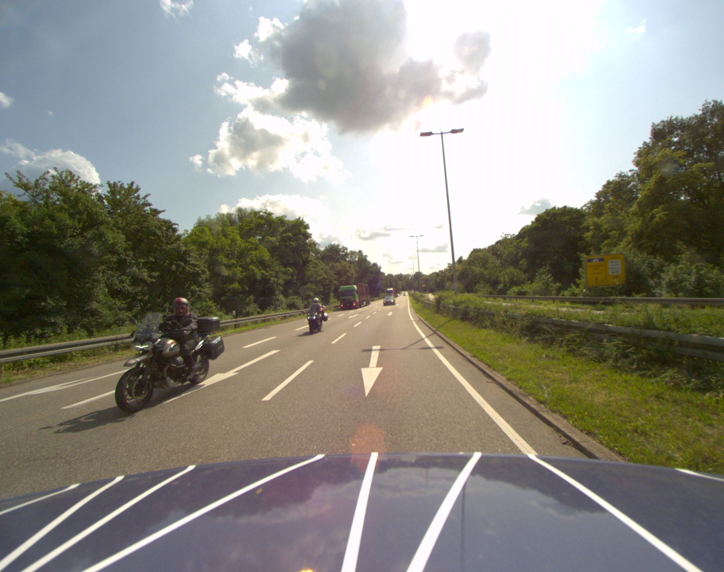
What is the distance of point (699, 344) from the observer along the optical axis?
363 centimetres

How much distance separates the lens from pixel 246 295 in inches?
1229

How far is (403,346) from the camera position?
985cm

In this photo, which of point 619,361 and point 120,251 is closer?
point 619,361

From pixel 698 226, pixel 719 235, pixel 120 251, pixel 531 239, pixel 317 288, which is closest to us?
pixel 120 251

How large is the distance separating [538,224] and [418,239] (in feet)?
98.3

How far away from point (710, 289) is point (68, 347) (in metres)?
28.0

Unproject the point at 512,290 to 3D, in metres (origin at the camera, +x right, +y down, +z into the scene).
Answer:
(22.59, 0.78, 44.48)

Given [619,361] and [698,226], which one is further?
[698,226]

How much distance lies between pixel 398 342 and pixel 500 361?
4.69 metres

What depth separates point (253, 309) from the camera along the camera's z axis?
29.4 metres

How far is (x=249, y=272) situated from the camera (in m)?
34.6

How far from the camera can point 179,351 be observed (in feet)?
18.2

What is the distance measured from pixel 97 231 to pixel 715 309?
29.7 meters

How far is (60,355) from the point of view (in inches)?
352

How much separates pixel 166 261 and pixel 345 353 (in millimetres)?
14885

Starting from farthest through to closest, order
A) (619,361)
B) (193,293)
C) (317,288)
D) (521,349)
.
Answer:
1. (317,288)
2. (193,293)
3. (521,349)
4. (619,361)

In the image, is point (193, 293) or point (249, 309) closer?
point (193, 293)

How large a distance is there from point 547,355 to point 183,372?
7271 mm

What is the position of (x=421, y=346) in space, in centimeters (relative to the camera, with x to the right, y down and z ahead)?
(195, 197, 967)

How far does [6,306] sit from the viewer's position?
1102cm

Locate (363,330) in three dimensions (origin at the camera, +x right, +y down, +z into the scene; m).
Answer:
(0.09, 2.29, 15.47)

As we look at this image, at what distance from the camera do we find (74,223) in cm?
1246
